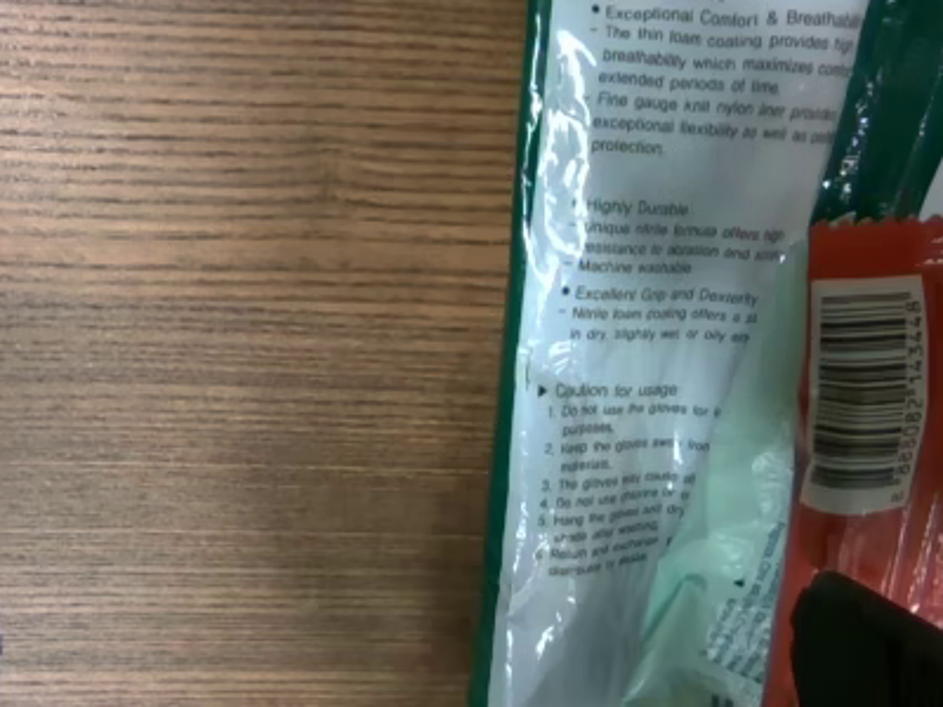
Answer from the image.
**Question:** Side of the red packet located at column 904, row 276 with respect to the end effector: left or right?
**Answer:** right

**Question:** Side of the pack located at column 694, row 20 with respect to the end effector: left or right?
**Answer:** right

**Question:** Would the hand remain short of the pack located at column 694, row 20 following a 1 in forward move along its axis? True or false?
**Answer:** true

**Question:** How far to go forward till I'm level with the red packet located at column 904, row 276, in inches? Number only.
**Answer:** 0.9

